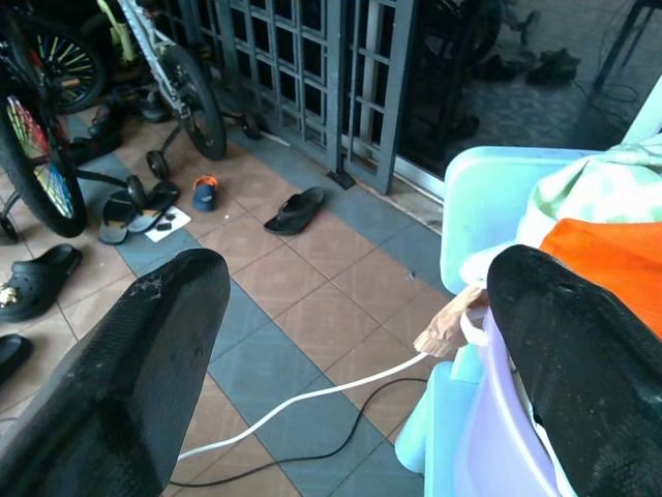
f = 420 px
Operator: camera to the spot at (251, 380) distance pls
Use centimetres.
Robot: 94.6cm
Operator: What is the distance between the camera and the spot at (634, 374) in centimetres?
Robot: 5.8cm
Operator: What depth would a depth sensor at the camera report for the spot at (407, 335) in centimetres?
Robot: 102.2cm
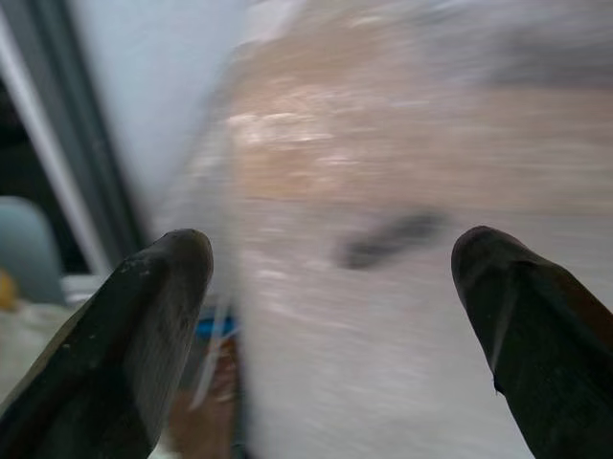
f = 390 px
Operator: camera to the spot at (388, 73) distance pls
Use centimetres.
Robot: 16.4cm
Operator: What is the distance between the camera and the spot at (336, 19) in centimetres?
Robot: 18.0cm
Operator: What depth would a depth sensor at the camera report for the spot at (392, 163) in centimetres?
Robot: 17.5cm
